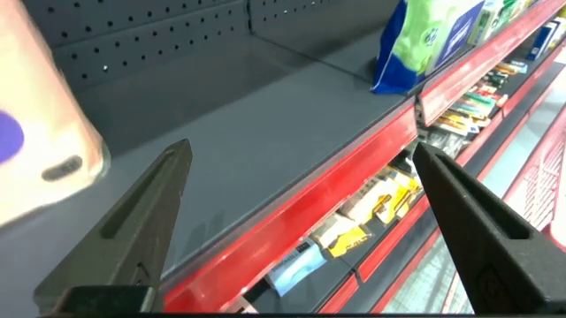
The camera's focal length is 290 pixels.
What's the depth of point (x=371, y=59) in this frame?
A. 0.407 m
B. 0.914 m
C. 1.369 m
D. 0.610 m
A. 0.407 m
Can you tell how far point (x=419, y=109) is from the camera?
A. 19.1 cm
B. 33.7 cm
B. 33.7 cm
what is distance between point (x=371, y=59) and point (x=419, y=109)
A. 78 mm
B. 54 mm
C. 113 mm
C. 113 mm
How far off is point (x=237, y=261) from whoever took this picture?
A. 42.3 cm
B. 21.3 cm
B. 21.3 cm
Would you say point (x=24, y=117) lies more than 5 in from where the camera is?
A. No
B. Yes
B. Yes
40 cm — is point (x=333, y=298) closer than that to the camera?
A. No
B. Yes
A. No
